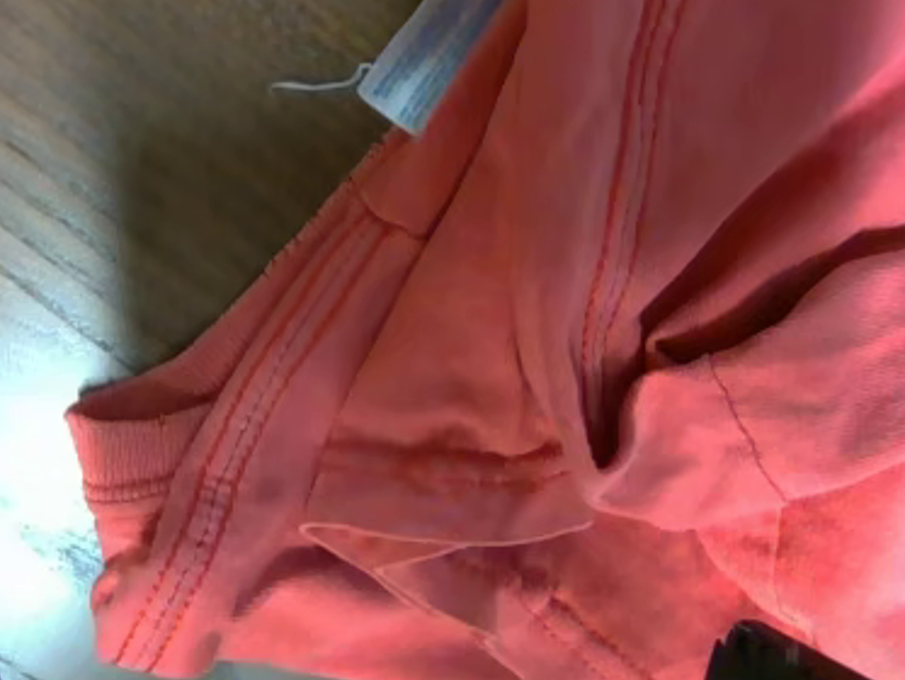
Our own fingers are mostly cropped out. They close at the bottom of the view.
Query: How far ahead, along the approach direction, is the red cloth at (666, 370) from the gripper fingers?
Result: approx. 6.7 cm
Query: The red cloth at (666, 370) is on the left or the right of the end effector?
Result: right
